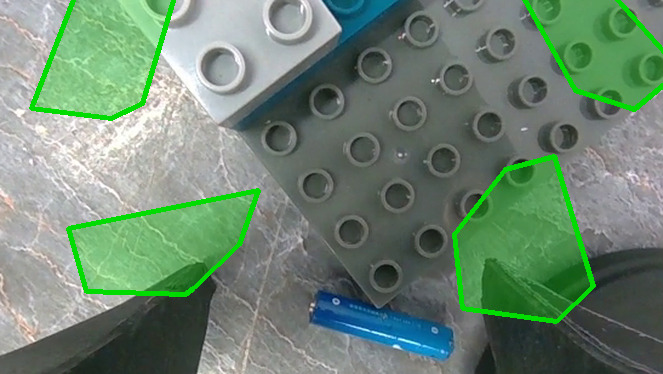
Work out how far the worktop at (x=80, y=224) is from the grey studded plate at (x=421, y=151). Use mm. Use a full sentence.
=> The Euclidean distance from the worktop at (x=80, y=224) to the grey studded plate at (x=421, y=151) measures 99 millimetres.
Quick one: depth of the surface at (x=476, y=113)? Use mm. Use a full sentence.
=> The surface at (x=476, y=113) appears at a camera distance of 146 millimetres.
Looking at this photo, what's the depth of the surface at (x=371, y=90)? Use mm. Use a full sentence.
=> The camera sees the surface at (x=371, y=90) at a depth of 145 millimetres.
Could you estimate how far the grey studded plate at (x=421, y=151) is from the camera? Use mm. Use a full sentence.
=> Relative to the camera, the grey studded plate at (x=421, y=151) sits at a depth of 147 millimetres.
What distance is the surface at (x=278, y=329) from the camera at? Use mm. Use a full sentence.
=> The estimated depth of the surface at (x=278, y=329) from the camera is 157 millimetres.
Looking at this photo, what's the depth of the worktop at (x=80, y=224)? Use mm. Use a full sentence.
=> The estimated depth of the worktop at (x=80, y=224) from the camera is 151 millimetres.
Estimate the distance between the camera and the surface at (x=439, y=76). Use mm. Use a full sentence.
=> The surface at (x=439, y=76) lies at roughly 143 millimetres from the camera.
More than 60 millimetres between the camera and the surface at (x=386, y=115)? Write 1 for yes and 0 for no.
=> 1
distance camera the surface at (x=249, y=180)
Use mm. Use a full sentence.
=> From the lens, the surface at (x=249, y=180) is about 153 millimetres away.
